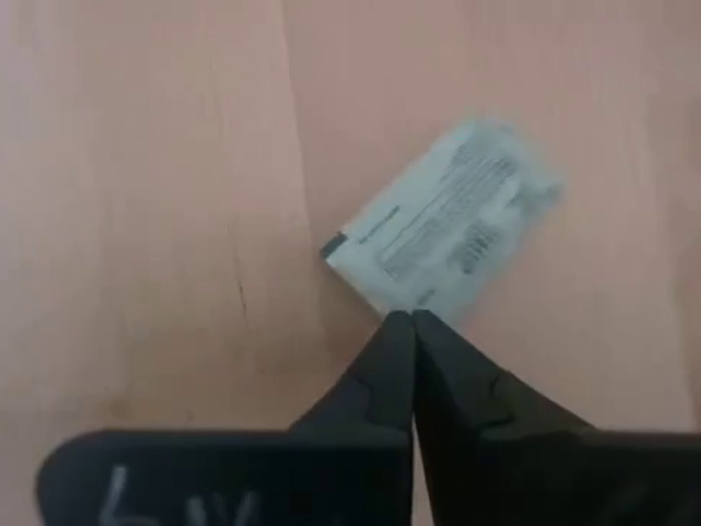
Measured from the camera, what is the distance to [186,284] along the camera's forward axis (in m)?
0.11

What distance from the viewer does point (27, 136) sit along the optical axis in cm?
11.0

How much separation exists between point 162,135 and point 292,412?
2.87 inches

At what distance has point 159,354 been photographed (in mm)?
112

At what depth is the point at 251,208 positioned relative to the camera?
4.51 inches

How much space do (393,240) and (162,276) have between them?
0.182ft

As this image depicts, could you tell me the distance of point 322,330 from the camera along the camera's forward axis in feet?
0.38

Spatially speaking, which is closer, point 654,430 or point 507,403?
point 507,403

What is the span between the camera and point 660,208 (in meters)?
0.12

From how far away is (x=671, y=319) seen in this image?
4.91 inches

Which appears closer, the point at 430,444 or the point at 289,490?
the point at 289,490

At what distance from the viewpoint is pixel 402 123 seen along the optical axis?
11.9cm

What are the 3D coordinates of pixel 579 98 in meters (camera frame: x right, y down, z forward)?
(0.060, -0.043, 0.124)

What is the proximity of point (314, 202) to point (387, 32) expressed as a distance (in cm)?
4.7

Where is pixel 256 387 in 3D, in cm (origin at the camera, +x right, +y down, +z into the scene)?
(-2.2, 3.0, 11.4)

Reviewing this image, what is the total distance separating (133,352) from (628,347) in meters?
0.12

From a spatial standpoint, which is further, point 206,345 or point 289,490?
point 206,345
